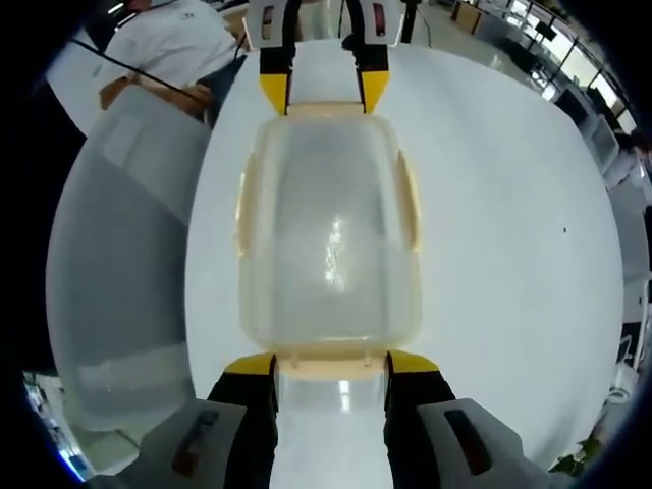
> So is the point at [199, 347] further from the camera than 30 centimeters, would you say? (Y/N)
N
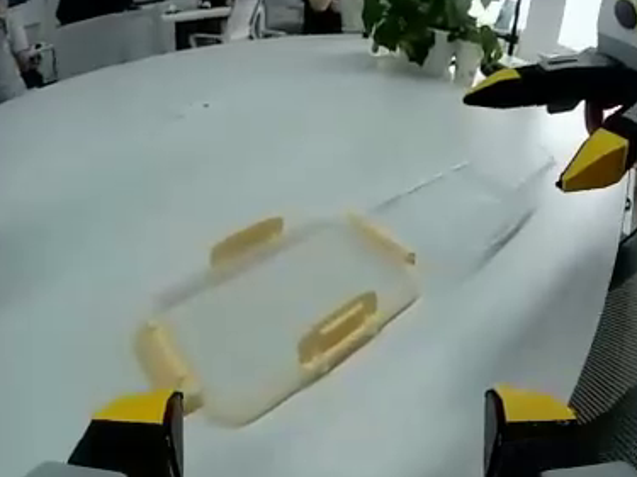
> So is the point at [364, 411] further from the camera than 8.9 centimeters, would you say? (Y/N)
Y
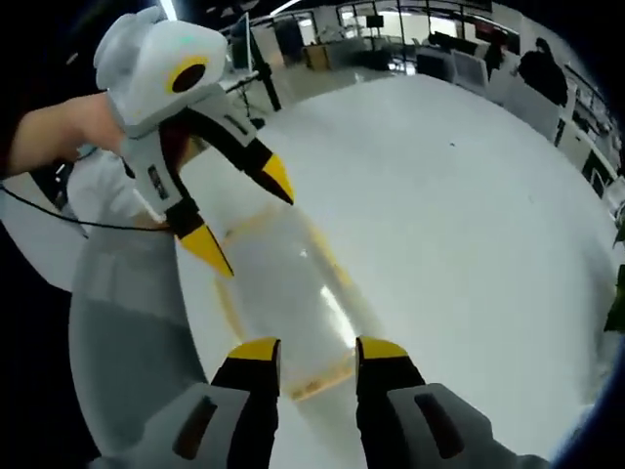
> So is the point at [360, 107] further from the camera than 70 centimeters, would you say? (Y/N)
N
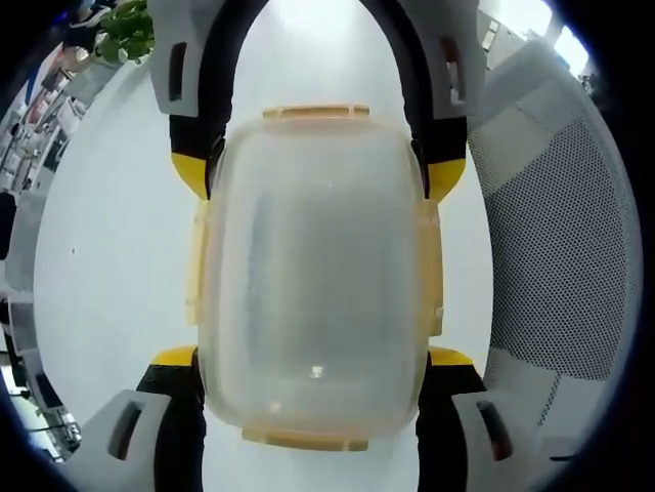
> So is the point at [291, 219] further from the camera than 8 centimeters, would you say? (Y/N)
Y
